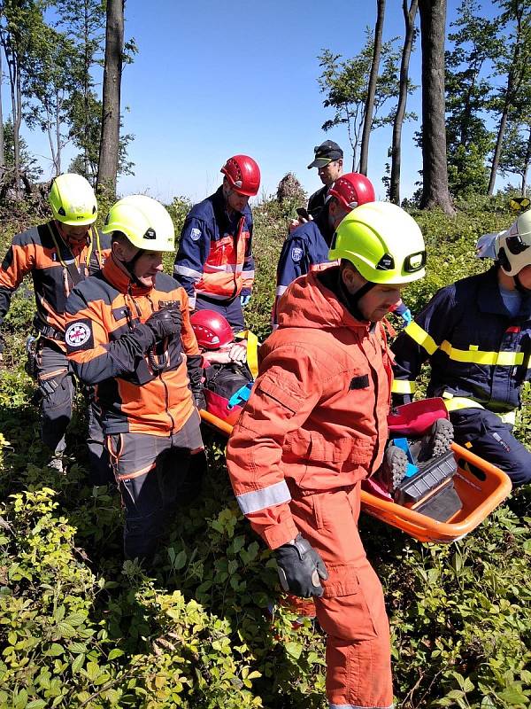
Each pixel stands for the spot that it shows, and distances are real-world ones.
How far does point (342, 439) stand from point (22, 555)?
1.92m

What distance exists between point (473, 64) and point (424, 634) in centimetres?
3712

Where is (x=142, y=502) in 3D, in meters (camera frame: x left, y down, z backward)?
(0.74, 0.90, -3.04)

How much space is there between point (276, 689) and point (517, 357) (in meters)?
2.39

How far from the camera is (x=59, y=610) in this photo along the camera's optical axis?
246 centimetres

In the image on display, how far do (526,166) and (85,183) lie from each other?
45577mm

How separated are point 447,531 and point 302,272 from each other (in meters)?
2.43

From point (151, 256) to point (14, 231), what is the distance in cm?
910

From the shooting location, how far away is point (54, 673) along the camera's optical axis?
238 cm

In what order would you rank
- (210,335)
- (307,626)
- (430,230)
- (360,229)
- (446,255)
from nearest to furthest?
(360,229)
(307,626)
(210,335)
(446,255)
(430,230)

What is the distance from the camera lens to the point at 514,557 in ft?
10.9

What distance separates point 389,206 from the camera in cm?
216

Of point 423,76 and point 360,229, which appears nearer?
point 360,229

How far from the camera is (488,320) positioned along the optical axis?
319 centimetres

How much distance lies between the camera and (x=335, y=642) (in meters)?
2.12

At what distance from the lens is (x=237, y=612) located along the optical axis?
265 cm

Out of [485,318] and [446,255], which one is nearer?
[485,318]

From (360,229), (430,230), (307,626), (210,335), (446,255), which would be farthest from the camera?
(430,230)

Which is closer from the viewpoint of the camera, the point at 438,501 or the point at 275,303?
the point at 438,501

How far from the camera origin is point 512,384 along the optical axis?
10.9 feet

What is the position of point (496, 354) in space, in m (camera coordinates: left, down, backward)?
(-1.48, 0.00, -3.23)

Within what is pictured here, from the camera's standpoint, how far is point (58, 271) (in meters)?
4.05

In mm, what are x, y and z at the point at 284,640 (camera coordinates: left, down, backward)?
(-100, 1503, -2648)
